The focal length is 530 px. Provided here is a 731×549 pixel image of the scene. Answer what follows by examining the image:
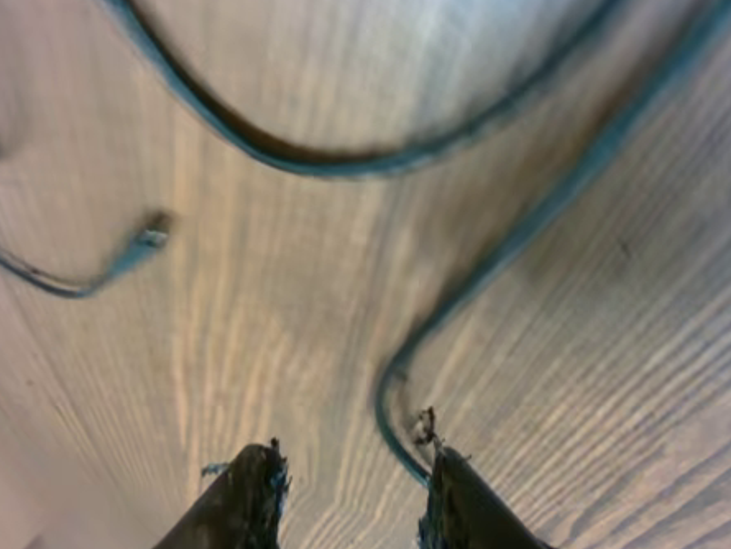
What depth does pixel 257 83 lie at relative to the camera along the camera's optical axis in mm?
128

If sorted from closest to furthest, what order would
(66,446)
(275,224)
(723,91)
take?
1. (723,91)
2. (275,224)
3. (66,446)

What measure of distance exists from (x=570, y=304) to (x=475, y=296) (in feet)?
0.076

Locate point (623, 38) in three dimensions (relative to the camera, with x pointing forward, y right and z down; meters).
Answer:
(0.089, 0.043, -0.039)

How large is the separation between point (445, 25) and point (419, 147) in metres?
0.026

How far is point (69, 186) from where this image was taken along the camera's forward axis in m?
0.193

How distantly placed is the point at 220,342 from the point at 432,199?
0.121 meters

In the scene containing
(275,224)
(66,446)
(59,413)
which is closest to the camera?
(275,224)

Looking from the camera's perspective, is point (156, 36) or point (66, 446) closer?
point (156, 36)

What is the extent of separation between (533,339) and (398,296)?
1.48 inches

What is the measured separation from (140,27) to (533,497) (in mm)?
184

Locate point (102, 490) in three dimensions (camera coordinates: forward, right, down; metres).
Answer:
(0.466, -0.233, 0.192)

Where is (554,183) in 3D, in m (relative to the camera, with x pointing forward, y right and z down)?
(0.109, 0.039, -0.019)

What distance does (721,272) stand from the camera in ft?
0.343

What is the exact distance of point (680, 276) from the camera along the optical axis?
0.358 feet

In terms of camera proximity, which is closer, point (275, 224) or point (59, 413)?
point (275, 224)

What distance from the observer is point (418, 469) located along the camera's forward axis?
0.201 metres

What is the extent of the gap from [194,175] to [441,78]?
0.084 metres

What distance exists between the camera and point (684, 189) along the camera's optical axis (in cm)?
9.9

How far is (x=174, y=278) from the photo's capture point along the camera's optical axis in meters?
0.199

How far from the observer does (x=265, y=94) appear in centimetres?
12.9

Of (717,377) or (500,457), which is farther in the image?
(500,457)

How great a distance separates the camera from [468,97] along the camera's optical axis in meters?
0.107
